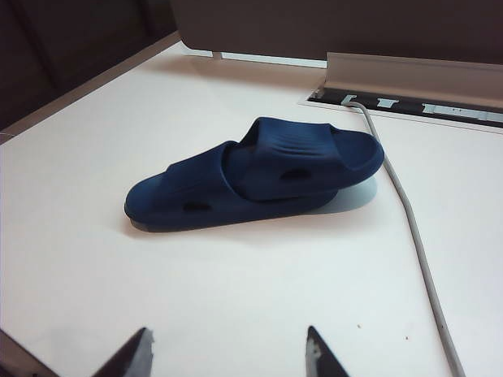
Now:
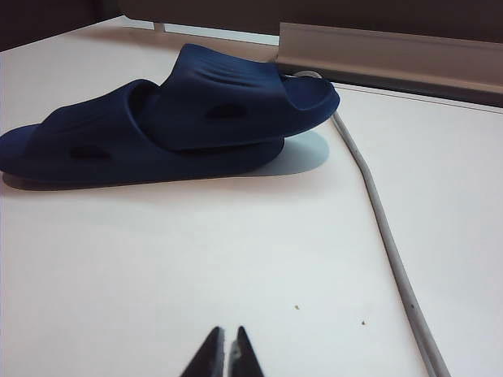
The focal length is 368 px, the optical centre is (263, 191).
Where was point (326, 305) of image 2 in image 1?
[379, 324]
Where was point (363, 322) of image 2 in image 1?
[407, 337]
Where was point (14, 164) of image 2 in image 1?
[143, 216]
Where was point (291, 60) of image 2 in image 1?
[337, 84]
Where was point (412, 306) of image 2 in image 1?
[442, 327]
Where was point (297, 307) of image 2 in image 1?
[358, 326]
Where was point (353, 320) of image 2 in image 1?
[399, 336]
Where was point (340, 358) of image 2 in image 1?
[390, 364]
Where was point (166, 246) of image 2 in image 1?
[260, 278]
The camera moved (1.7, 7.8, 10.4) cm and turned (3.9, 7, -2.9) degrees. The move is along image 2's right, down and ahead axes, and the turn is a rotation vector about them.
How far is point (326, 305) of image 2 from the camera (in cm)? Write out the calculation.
Same point in image 1: (379, 324)
Lens distortion: small
Corrected for the turn = (379, 324) rotated by (-3.9, -7, 2.9) degrees = (326, 353)
Parallax in y = 353 - 305 = 48 px
Pixels from centre = 353 - 191 = 162 px
Depth = (focal length * move down - pixels from centre * move ahead) / parallax = (368 * 7.8 - 162 * 10.4) / 48 = (2870.4 - 1684.8) / 48 = 1185.6 / 48 = 24.7 cm
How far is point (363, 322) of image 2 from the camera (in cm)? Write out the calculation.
Same point in image 1: (407, 337)
Lens distortion: small
Corrected for the turn = (407, 337) rotated by (-3.9, -7, 2.9) degrees = (353, 367)
Parallax in y = 367 - 322 = 45 px
Pixels from centre = 367 - 191 = 176 px
Depth = (focal length * move down - pixels from centre * move ahead) / parallax = (368 * 7.8 - 176 * 10.4) / 45 = (2870.4 - 1830.4) / 45 = 1040 / 45 = 23.1 cm
